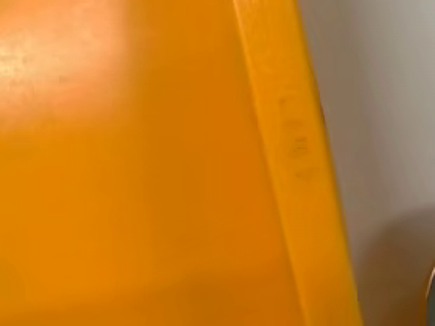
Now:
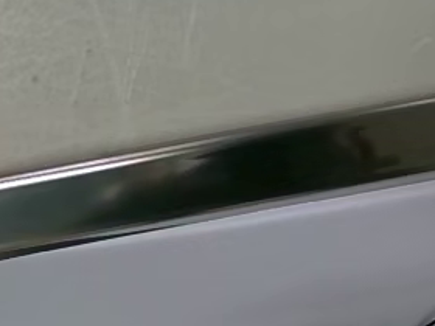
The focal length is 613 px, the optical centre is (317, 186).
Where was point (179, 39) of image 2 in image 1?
out of view
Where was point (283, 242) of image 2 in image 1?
out of view
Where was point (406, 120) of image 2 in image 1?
out of view
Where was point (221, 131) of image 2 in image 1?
out of view
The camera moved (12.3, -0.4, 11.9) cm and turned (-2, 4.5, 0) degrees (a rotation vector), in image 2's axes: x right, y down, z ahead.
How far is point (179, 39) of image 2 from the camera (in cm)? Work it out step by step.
In image 1: out of view, so can't triangulate
Depth ≈ 11.9 cm
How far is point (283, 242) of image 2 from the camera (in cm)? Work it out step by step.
In image 1: out of view, so can't triangulate
Depth ≈ 12.9 cm
